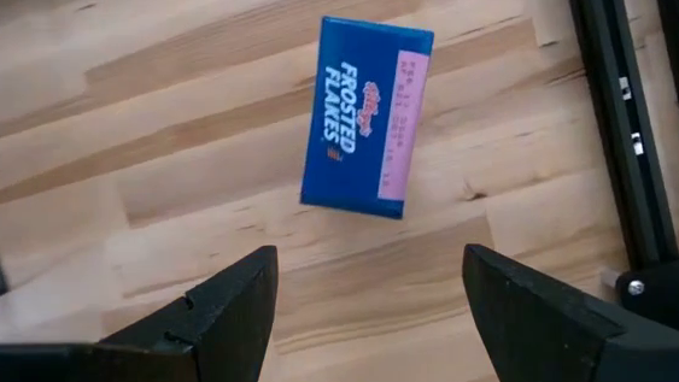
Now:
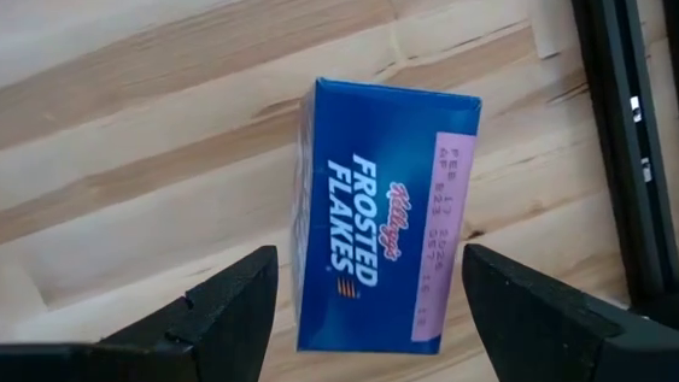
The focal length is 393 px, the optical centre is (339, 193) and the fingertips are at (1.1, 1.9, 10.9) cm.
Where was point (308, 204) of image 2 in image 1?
[313, 101]
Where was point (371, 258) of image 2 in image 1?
[351, 133]
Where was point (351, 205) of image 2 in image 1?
[339, 95]
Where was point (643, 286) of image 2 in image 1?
[640, 256]
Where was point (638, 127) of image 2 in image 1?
[628, 103]
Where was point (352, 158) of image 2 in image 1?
[341, 65]
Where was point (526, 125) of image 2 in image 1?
[525, 103]
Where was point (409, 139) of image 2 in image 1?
[380, 54]
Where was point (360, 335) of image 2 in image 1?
[342, 190]
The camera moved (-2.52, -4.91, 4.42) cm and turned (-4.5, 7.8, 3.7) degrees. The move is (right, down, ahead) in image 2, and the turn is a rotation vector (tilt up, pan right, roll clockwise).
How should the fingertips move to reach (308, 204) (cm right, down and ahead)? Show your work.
Same point in image 1: (313, 101)
Lens distortion: small
Without the rotation = (313, 101) rotated by (4.5, -7.8, -3.7) degrees = (250, 69)
Shift in y = 69 - 204 = -135 px
Pixels from centre = 69 - 193 = -124 px
Depth = (focal length · move down - pixels from centre · move ahead) / shift = (393 · (-4.91) - (-124) · 4.42) / (-135) = (-1929.63 - (-548.08)) / (-135) = -1381.55 / (-135) = 10.2 cm
Right of the camera = (x - centre x) · depth / focal length = (308 - 339) · 10.2 / 393 = -0.8 cm
Down from the camera = (y - centre y) · depth / focal length = (204 - 193) · 10.2 / 393 = 0.3 cm
Offset = (right, down, depth) - fingertips = (-0.8, 0.3, 10.2) - (1.1, 1.9, 10.9) = (-1.9, -1.6, -0.7) cm
Between the fingers? maybe
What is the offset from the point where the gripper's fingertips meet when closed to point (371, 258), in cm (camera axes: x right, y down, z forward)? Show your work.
Same point in image 1: (351, 133)
Lens distortion: small
Without the rotation = (351, 133) rotated by (4.5, -7.8, -3.7) degrees = (292, 102)
Shift in y = 102 - 258 = -156 px
Pixels from centre = 102 - 193 = -91 px
Depth = (focal length · move down - pixels from centre · move ahead) / shift = (393 · (-4.91) - (-91) · 4.42) / (-156) = (-1929.63 - (-402.22)) / (-156) = -1527.41 / (-156) = 9.8 cm
Right of the camera = (x - centre x) · depth / focal length = (371 - 339) · 9.8 / 393 = 0.8 cm
Down from the camera = (y - centre y) · depth / focal length = (258 - 193) · 9.8 / 393 = 1.6 cm
Offset = (right, down, depth) - fingertips = (0.8, 1.6, 9.8) - (1.1, 1.9, 10.9) = (-0.3, -0.3, -1.1) cm
Between the fingers? yes
